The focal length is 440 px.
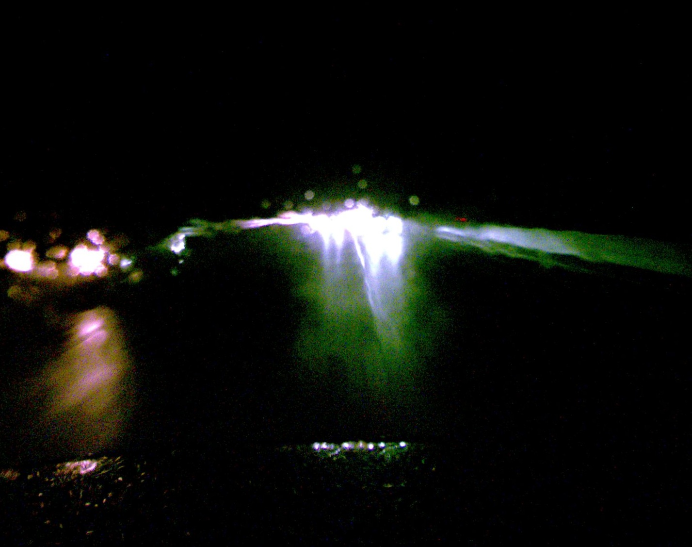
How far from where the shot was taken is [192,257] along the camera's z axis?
17720mm

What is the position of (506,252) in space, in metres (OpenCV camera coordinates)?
(5.54, -0.73, 15.44)

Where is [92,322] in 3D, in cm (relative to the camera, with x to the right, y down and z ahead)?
(-435, 84, 767)

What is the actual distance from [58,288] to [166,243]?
3.42 metres

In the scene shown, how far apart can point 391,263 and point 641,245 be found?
6.67 m

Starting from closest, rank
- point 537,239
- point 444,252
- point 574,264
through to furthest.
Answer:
1. point 574,264
2. point 537,239
3. point 444,252

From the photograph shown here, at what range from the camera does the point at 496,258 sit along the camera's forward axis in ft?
46.7

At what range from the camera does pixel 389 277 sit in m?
11.1

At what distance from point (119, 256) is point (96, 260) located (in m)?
0.60

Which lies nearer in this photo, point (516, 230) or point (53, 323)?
point (53, 323)

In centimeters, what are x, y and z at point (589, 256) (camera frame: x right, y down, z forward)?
(561, -39, 1034)

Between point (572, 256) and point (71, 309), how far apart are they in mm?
11220

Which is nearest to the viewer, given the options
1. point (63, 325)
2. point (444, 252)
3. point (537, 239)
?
point (63, 325)

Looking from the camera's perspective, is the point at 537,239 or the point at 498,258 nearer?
the point at 537,239

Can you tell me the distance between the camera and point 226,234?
3643 cm

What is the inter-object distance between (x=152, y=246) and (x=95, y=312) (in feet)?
8.78

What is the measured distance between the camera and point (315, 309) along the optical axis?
7.69 metres

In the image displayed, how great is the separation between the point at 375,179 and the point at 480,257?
12.0 metres

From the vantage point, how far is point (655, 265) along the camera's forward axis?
8209mm

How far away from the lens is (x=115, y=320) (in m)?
7.45

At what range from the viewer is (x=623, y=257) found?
9060mm

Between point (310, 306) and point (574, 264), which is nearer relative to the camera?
point (310, 306)

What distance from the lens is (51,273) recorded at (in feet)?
26.8
